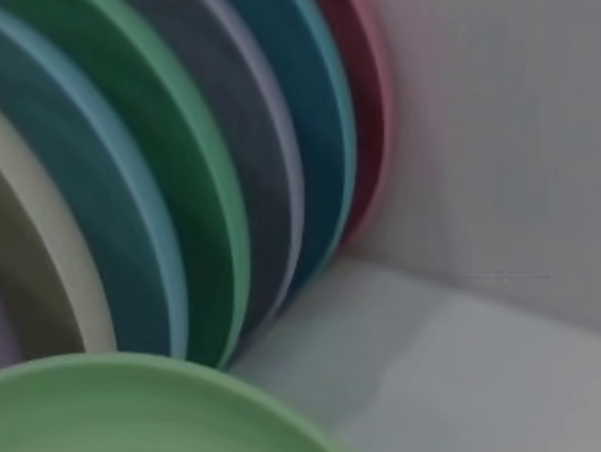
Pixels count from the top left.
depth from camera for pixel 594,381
I'd estimate 46.8 centimetres.
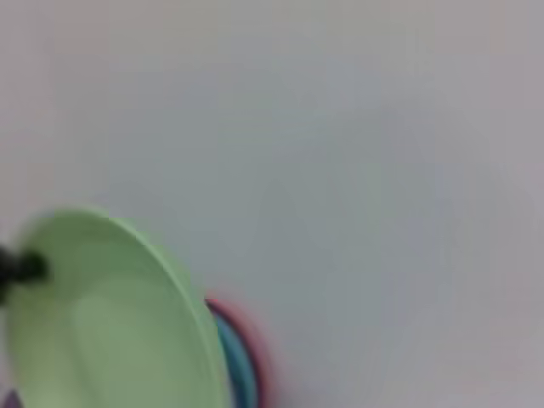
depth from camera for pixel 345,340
I'd estimate 55.3 centimetres.
